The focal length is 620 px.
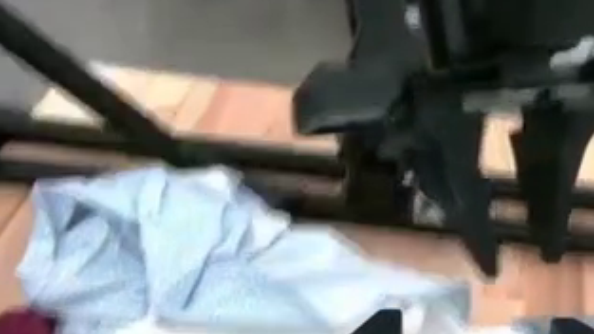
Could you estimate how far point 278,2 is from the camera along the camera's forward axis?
2.253 metres

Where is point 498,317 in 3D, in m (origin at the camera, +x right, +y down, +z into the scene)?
(0.164, 0.123, 0.475)

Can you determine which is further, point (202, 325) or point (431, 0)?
point (202, 325)

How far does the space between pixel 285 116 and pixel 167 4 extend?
169.2 centimetres

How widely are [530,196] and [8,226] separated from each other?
45.2 cm

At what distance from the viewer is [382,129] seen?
25.0 cm

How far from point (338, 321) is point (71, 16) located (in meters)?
2.005

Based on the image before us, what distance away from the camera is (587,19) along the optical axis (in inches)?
8.54

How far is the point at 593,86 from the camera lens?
27.5cm

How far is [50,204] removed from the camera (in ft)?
1.505

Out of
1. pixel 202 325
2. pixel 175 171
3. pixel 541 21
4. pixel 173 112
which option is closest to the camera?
pixel 541 21

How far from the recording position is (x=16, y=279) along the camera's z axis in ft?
1.742

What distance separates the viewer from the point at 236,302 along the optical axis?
0.397 metres

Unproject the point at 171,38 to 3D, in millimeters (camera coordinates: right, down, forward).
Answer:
(-373, -392, 2091)

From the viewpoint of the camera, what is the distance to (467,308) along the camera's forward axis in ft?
1.566

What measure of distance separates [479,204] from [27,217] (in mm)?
441

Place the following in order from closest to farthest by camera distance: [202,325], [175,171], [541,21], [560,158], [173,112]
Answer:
[541,21], [560,158], [202,325], [175,171], [173,112]

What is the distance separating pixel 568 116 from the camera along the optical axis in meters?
0.274

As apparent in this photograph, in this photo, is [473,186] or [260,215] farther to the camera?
[260,215]

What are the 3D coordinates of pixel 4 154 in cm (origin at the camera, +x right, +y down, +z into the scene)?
(-25.8, -0.8, 62.1)

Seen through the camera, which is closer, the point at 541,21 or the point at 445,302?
the point at 541,21

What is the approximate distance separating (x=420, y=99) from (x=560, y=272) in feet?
1.089

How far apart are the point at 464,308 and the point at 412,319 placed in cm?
7.1
